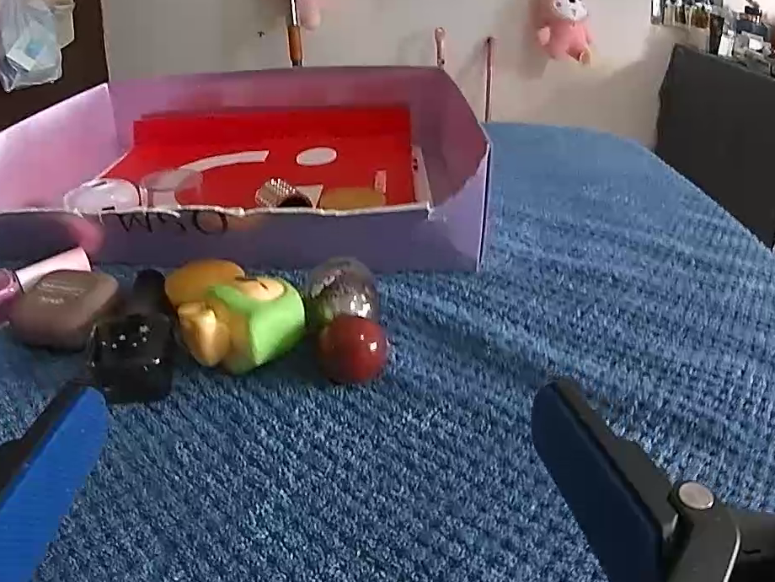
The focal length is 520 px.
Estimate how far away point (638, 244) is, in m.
0.267
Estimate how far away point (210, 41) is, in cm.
146.8
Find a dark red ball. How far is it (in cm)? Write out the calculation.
Pixel: (350, 346)
Edge pixels: (318, 349), (388, 349)
Size in the image = 388 − 318 = 70 px
Actual size ≈ 2.6 cm
Depth = focal length × actual size ÷ size in the image = 520 × 2.6 ÷ 70 = 19.3 cm
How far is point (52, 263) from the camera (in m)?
0.251
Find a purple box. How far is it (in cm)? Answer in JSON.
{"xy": [13, 182], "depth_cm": 32.5}
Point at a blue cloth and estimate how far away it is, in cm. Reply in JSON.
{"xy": [280, 556], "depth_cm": 12.5}
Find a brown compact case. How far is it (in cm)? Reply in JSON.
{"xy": [56, 315], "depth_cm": 20.8}
